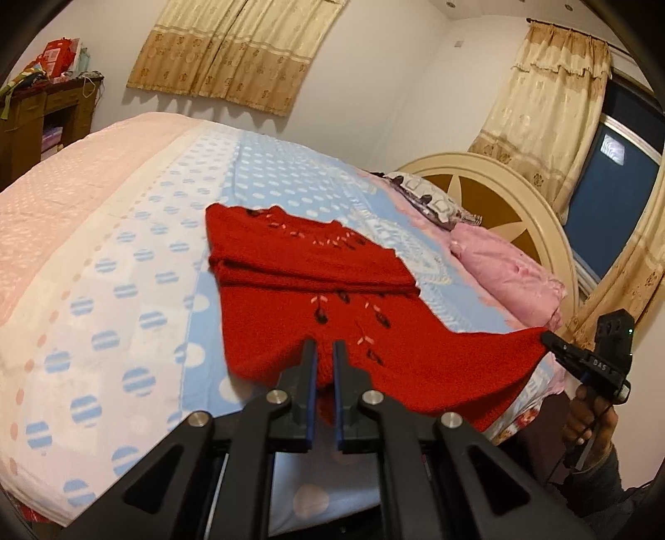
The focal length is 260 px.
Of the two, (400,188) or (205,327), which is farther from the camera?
(400,188)

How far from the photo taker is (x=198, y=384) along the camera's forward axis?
0.188m

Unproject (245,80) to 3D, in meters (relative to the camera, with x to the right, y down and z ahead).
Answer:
(-0.648, -1.658, 1.509)

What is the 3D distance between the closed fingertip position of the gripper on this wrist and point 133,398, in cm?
16.3

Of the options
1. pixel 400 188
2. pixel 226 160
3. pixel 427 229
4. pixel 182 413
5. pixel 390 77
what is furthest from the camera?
pixel 390 77

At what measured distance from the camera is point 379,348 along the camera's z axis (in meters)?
0.308

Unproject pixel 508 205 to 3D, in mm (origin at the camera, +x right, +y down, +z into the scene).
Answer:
(1042, -444, 1119)

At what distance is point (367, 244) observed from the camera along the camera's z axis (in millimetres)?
587

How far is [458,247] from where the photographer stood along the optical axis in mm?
907

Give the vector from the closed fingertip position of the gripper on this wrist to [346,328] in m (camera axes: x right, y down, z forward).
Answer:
(0.027, 0.022, 0.187)

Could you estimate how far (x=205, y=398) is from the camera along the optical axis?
179 millimetres

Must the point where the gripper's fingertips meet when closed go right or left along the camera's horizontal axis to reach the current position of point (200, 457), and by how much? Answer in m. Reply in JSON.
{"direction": "left", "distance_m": 0.031}

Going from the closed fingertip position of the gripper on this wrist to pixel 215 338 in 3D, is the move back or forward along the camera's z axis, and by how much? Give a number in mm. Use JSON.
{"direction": "forward", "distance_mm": 104}

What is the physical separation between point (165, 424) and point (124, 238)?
0.272 meters

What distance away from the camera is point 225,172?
577 mm

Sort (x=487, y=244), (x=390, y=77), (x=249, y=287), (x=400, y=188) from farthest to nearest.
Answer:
(x=390, y=77) > (x=400, y=188) > (x=487, y=244) > (x=249, y=287)

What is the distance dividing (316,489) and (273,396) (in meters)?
0.145

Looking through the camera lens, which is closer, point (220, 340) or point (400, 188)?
point (220, 340)

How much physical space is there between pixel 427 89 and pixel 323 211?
7.122 ft

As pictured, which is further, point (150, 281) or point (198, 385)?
point (150, 281)

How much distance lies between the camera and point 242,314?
0.881ft

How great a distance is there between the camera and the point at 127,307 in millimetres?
207

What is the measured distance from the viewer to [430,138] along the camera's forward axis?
67.42 inches

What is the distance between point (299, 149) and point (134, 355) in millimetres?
1328

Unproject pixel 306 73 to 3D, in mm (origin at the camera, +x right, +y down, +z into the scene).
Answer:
(-162, -1810, 1633)

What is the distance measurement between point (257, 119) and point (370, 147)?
1.162 m

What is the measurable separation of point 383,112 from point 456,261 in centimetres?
200.3
